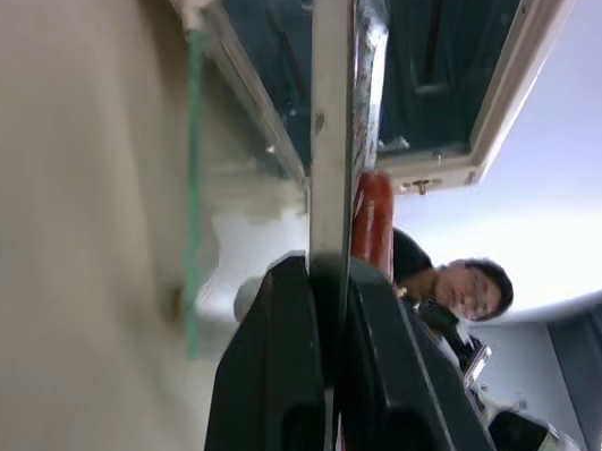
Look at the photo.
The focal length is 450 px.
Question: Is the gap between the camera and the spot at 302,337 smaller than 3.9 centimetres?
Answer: No

